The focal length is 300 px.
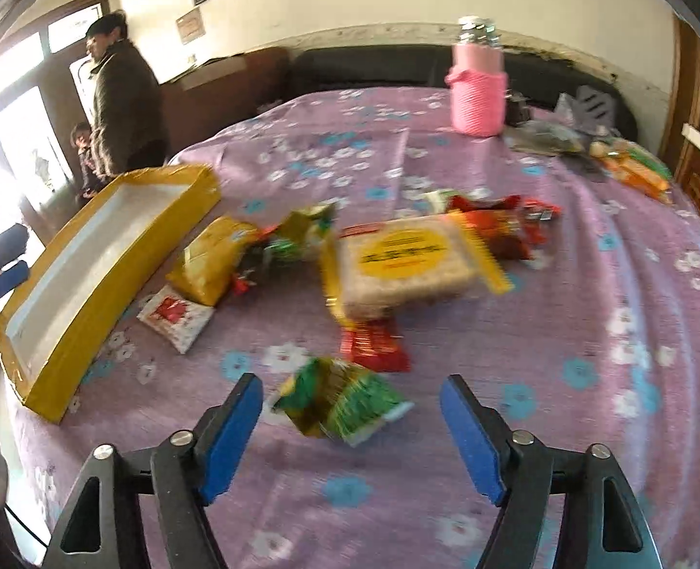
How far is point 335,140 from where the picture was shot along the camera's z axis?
0.360m

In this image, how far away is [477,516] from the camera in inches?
3.82

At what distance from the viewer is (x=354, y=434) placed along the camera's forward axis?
118 mm

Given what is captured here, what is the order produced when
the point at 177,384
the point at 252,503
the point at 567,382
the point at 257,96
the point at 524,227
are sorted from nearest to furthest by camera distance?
the point at 252,503, the point at 567,382, the point at 177,384, the point at 524,227, the point at 257,96

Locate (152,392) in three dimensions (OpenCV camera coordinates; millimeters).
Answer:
(-133, 70, 157)

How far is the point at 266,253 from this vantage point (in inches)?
7.41

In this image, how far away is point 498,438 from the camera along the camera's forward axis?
0.067 meters

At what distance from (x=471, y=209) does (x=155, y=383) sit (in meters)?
0.256

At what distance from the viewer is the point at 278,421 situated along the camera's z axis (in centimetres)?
14.3

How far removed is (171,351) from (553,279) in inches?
11.07

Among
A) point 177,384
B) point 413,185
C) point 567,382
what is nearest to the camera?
point 567,382

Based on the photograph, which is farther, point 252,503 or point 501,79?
point 501,79

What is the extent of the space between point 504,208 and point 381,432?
179mm

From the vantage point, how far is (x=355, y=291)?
16.0 centimetres

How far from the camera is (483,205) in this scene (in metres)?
0.203

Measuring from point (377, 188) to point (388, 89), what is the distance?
459 millimetres

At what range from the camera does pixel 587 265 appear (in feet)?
0.604

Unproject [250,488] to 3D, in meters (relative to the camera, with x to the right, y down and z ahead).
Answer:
(-0.050, 0.102, 0.118)

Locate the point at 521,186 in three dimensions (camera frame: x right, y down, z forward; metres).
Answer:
(0.178, -0.104, 0.261)

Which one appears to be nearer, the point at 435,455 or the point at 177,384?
the point at 435,455

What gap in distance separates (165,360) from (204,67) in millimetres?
1543

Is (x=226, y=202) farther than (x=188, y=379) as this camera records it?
Yes

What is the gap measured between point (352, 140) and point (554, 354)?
33.6 cm
